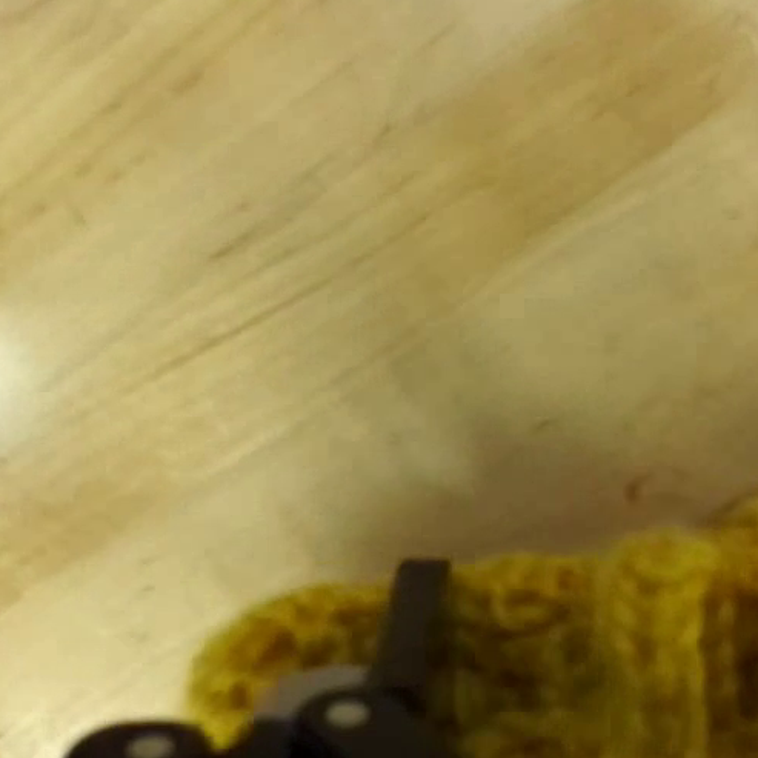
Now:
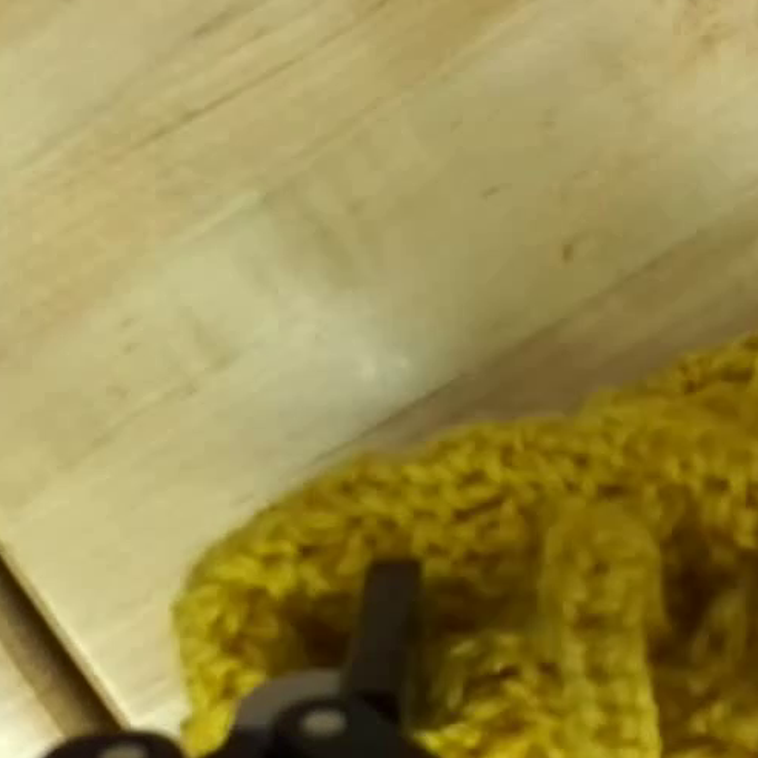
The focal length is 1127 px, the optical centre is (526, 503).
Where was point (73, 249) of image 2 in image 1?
[87, 484]
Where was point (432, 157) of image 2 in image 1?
[478, 387]
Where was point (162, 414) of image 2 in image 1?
[183, 661]
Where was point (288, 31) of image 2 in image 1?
[317, 252]
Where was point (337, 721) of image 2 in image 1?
on the gripper
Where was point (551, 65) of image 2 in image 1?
[610, 286]
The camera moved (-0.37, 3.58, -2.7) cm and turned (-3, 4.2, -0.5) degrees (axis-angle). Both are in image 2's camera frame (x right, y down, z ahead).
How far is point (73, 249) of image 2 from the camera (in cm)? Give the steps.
In image 1: (87, 484)
Lens distortion: small
With the camera's turn undone = (87, 484) rotated by (3, -4.2, 0.5) degrees = (-12, 419)
Disparity in y = 419 - 249 = 170 px
Pixels from centre = 419 - 503 = -84 px
Depth = (focal length · move down - pixels from centre · move ahead) / disparity = (1127 · 3.58 - (-84) · (-2.7)) / 170 = (4034.66 - 226.8) / 170 = 3807.86 / 170 = 22.4 cm
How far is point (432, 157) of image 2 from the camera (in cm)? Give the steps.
In image 1: (478, 387)
Lens distortion: small
With the camera's turn undone = (478, 387) rotated by (3, -4.2, 0.5) degrees = (395, 325)
Disparity in y = 325 - 157 = 168 px
Pixels from centre = 325 - 503 = -178 px
Depth = (focal length · move down - pixels from centre · move ahead) / disparity = (1127 · 3.58 - (-178) · (-2.7)) / 168 = (4034.66 - 480.6) / 168 = 3554.06 / 168 = 21.2 cm
